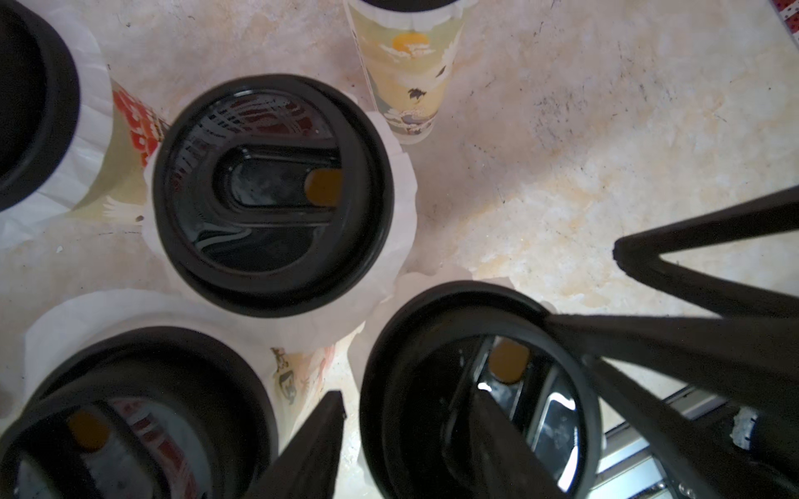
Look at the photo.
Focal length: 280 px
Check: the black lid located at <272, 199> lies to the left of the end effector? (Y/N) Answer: Y
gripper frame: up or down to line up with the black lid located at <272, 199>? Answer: Up
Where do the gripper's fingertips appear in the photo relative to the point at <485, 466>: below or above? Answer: Above
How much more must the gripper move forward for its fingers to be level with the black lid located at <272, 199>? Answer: About 3.1 centimeters
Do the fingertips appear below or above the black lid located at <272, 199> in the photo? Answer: Below
